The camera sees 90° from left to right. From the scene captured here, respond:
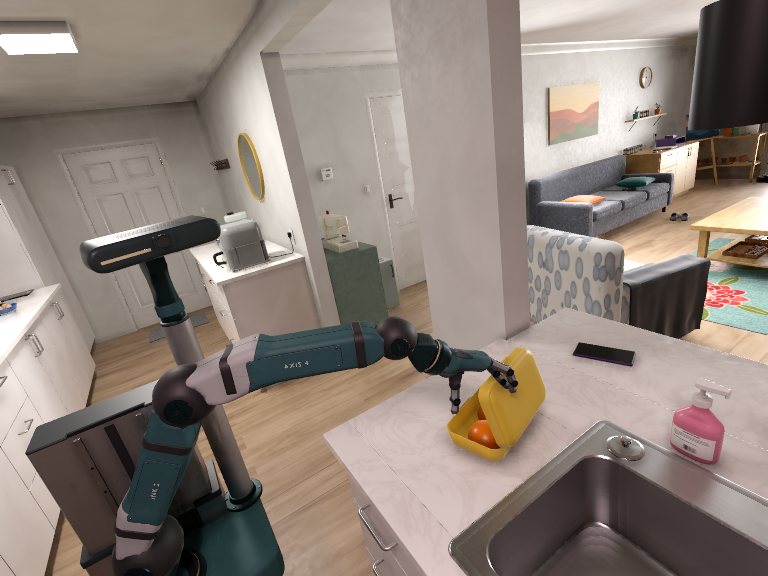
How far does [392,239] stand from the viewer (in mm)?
4159

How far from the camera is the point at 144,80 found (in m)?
3.15

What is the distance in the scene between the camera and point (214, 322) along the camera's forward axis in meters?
4.38

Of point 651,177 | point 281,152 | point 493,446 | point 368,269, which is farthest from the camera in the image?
point 651,177

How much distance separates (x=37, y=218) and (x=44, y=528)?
3.31 metres

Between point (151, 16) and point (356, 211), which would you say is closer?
point (151, 16)

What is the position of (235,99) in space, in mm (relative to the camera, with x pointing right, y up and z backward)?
(-1173, 1489, -3017)

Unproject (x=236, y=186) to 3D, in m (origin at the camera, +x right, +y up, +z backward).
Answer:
(-1.548, 1.065, -4.009)

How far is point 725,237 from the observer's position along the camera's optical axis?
425.7cm

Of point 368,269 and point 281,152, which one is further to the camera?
point 368,269

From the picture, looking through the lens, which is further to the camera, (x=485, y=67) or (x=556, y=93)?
(x=556, y=93)

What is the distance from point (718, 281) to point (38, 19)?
16.152 feet

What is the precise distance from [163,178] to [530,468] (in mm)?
4837

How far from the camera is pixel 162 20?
2046 mm

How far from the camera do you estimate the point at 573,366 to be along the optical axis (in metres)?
1.07

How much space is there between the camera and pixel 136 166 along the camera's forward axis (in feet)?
13.81

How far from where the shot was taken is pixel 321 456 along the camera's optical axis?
2.16m

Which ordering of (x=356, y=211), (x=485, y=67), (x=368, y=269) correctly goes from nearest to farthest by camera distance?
(x=485, y=67), (x=368, y=269), (x=356, y=211)

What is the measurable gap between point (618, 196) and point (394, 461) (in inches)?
213.07

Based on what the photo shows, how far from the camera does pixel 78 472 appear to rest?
718 millimetres

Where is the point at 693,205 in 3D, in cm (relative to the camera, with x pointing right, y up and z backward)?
(456.8, 121.8, -563.9)

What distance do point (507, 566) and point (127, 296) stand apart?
4930 mm

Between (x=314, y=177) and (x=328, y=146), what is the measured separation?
0.32m
